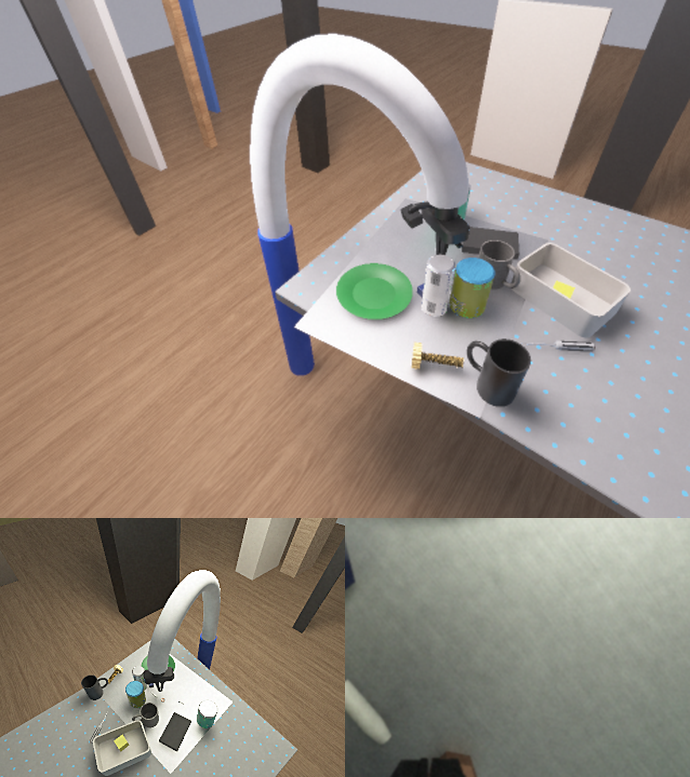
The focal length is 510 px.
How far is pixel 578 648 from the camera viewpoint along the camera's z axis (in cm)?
18.5

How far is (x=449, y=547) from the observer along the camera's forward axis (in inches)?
6.67

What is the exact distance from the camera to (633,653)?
18.8cm

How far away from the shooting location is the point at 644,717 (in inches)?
7.68

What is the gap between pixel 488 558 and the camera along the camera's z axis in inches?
6.77

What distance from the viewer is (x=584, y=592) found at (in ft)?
0.588

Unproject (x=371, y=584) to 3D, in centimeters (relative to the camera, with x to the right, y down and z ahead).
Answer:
(-5.0, -2.2, 16.9)

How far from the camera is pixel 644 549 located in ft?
0.584

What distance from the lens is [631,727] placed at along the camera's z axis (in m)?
0.196

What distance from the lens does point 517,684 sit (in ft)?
0.609

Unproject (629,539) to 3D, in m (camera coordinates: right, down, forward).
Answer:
(0.037, -0.037, 0.176)
